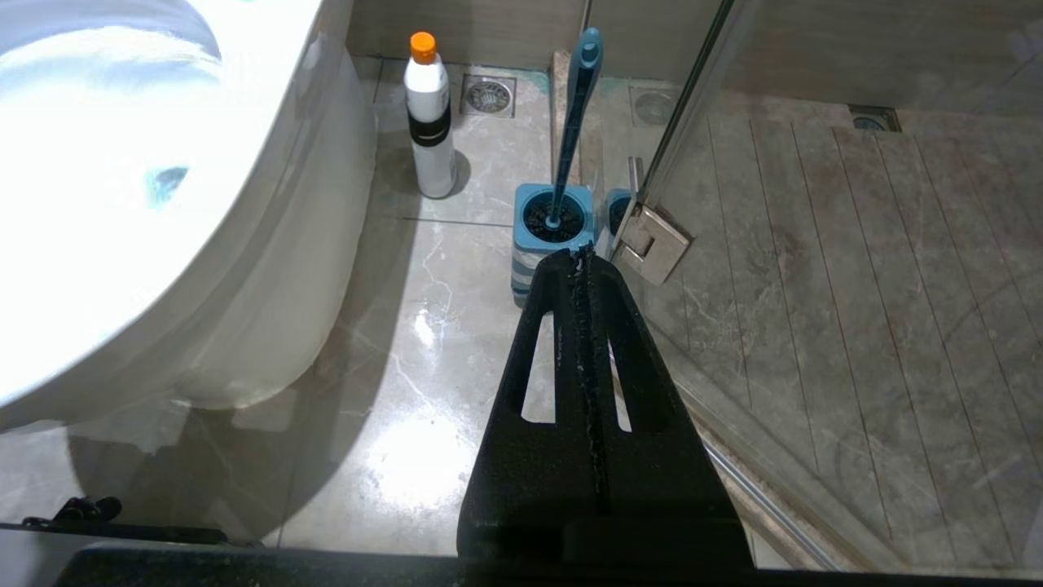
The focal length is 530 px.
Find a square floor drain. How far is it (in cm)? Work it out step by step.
Position in the image: (486, 96)
Edges: (462, 94), (514, 98)
Apparent size = sqrt((514 - 462)**2 + (98 - 94)**2) = 52 px
Real size ~ 9.4 cm
Distance = focal length * real size / apparent size = 530 * 9.4 / 52 = 95.8 cm
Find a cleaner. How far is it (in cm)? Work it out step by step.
Position in the image: (425, 70)
Edges: (408, 116), (450, 112)
Apparent size = sqrt((450 - 408)**2 + (116 - 112)**2) = 42 px
Real size ~ 5.5 cm
Distance = focal length * real size / apparent size = 530 * 5.5 / 42 = 69.4 cm
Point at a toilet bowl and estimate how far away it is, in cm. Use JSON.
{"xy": [190, 127], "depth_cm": 55.3}
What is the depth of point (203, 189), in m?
0.363
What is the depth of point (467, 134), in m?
0.902
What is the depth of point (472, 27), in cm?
90.2
